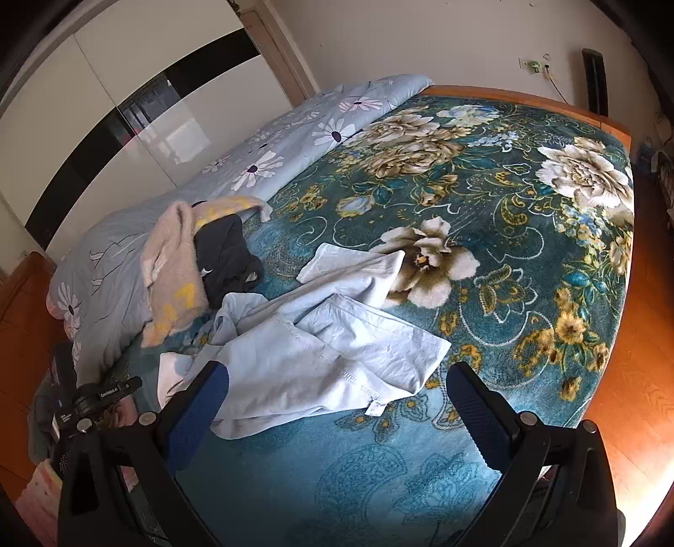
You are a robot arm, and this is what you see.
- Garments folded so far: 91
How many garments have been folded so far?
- 91 garments
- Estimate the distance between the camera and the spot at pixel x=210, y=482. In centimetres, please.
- 25.7 cm.
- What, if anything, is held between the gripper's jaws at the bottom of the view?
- Nothing
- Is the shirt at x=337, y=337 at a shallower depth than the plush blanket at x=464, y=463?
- No.
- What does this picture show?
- A bed with a floral cover, with rumpled clothes and a grey quilt lying on it, seen from above a pair of gripper jaws.
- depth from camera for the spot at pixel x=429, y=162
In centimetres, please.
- 47.0 cm.
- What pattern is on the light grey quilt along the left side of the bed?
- Daisy-like flowers
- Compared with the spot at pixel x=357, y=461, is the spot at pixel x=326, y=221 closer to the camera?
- No.
